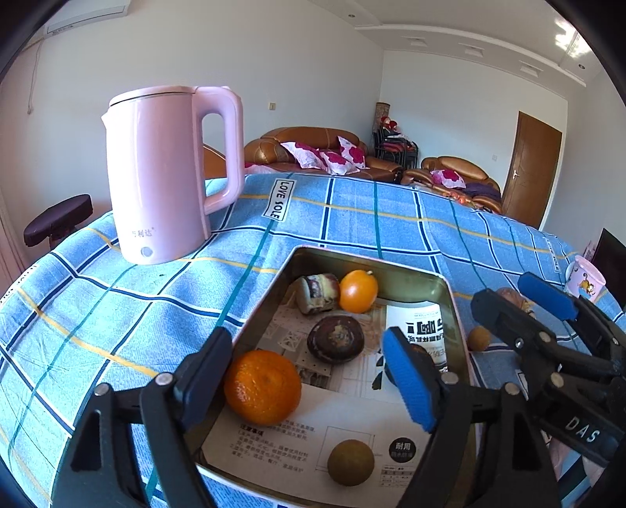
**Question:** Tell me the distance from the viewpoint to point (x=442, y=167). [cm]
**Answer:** About 303 cm

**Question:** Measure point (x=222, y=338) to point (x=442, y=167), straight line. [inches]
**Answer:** About 156 in

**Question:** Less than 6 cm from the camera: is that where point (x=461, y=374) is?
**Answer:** No

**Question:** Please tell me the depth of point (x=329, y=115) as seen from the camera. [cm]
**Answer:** About 289 cm

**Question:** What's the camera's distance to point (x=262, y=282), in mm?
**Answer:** About 245 mm

